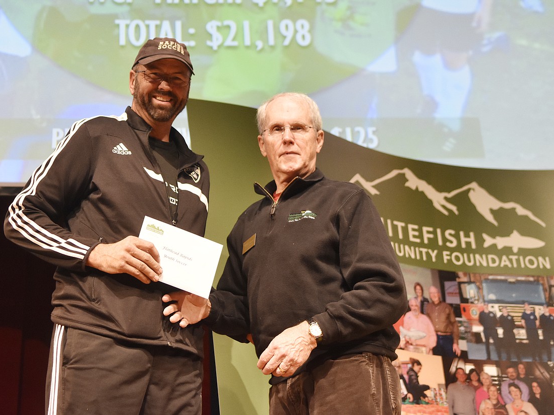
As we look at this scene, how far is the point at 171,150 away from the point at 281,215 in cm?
46

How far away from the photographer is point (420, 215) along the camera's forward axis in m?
2.70

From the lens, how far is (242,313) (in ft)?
5.99

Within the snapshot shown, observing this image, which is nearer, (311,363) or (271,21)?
(311,363)

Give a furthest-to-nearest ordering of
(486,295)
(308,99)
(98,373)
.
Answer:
(486,295)
(308,99)
(98,373)

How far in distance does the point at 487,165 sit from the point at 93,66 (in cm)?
209

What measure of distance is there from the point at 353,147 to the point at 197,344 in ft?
4.64

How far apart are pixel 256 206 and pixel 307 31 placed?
54.6 inches

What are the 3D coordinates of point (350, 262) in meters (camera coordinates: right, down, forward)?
(0.21, 0.15, 1.55)

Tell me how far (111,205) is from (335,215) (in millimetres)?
662

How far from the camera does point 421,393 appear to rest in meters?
2.42

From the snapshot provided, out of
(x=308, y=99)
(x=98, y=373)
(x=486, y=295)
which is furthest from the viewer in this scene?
(x=486, y=295)

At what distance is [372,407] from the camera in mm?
1420

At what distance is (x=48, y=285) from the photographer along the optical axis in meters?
3.10

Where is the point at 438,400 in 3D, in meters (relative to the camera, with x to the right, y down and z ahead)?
(0.71, 0.85, 2.41)

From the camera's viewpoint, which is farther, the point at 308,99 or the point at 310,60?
the point at 310,60

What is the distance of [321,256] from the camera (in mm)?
1600

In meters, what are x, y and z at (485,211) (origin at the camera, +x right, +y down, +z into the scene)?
(1.04, 0.02, 2.74)

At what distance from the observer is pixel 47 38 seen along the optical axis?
2.77 m

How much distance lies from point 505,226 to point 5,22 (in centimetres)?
271

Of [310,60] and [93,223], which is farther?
[310,60]

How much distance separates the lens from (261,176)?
259 cm

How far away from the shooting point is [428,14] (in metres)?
3.08
